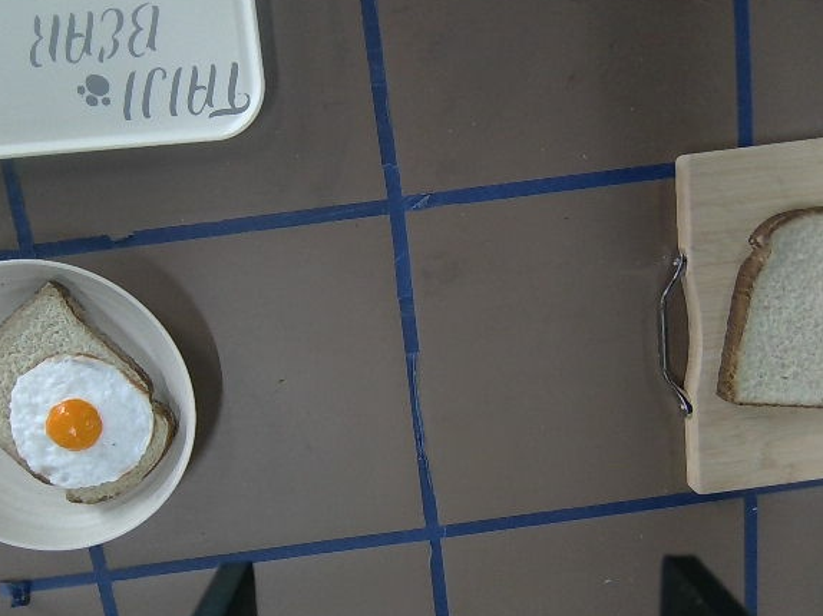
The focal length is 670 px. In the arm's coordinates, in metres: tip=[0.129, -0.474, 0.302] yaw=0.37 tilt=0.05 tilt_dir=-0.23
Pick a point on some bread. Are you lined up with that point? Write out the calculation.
Bread: pixel (792, 347)
Spot straight below the gripper: (406, 357)
Offset right in the image ~ 0.258 m
Offset up in the image ~ 0.005 m
Image right, in the arm's axes = (cos(yaw), sin(yaw)) = (cos(0.37), sin(0.37)) = (0.932, 0.362)
Image up, in the arm's axes = (-sin(yaw), cos(yaw)) = (-0.362, 0.932)
Move = offset right * image right + offset up * image up = 0.258 * (0.932, 0.362) + 0.005 * (-0.362, 0.932) = (0.239, 0.098) m
Goal = tip + move = (0.129, -0.474) + (0.239, 0.098) = (0.368, -0.376) m
Distance to move = sqrt(0.239**2 + 0.098**2) = 0.258 m
Lined up (within 0.02 m)? 0.258 >= 0.02, so no
